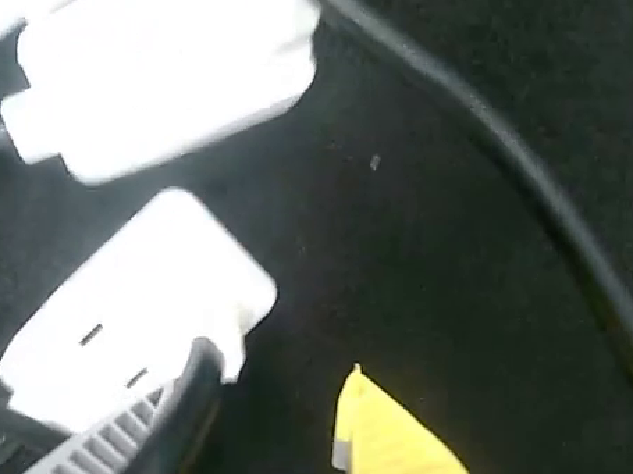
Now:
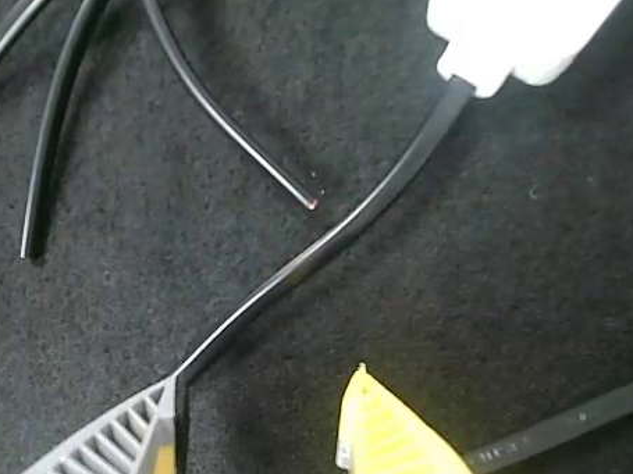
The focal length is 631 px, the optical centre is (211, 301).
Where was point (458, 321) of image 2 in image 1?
out of view
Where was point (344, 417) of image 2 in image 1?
on the gripper
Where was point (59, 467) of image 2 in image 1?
on the gripper
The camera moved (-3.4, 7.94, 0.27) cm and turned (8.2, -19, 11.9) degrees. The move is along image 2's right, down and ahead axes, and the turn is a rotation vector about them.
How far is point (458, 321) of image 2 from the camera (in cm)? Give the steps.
Match in image 1: out of view, so can't triangulate
Depth by eye: about 12.5 cm
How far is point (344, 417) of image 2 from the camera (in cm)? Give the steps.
Match in image 1: it moves with the camera, so can't triangulate
Depth by eye: about 11.7 cm
